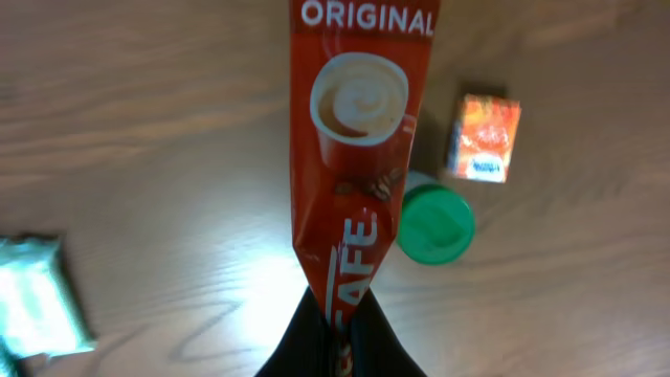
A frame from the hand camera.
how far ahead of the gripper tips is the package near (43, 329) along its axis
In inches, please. 6.7
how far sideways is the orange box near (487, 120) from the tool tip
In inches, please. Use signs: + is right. +5.6
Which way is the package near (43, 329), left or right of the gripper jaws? left
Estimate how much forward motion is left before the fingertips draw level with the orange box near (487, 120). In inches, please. 9.5
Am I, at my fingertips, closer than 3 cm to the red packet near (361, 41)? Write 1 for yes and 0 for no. 0
